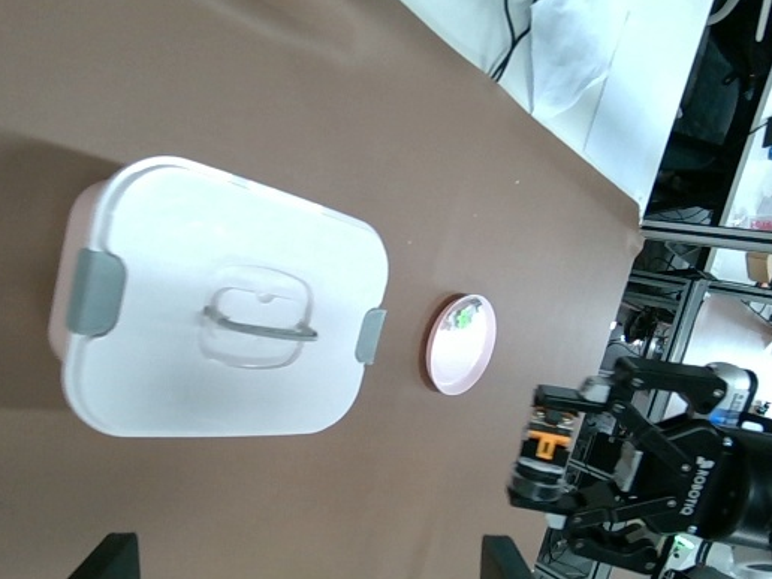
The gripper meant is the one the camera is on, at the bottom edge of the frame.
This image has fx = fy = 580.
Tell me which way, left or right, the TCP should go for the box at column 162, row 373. Left!
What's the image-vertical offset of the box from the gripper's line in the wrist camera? Move 0.4 inches up.
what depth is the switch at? The camera is 13.7 inches from the switch.
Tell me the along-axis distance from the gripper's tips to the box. Approximately 13.3 inches.
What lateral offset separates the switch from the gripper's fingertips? About 5.2 inches right.
